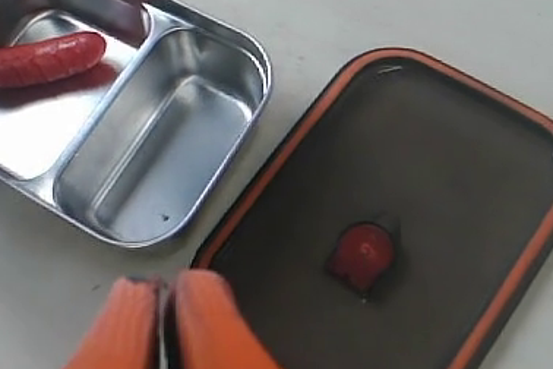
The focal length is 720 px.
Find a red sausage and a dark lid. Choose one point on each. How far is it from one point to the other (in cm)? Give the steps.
Red sausage: pixel (53, 59), depth ≈ 48.3 cm
Dark lid: pixel (379, 252), depth ≈ 39.9 cm
Difference across the image ≈ 22.6 cm
Depth difference = 48.3 − 39.9 = 8.4 cm
Total distance = √(difference across the image² + depth difference²) = √(22.6² + 8.4²) = 24.1 cm
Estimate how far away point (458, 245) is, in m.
0.41
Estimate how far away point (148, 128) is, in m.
0.47
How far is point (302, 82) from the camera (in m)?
0.47
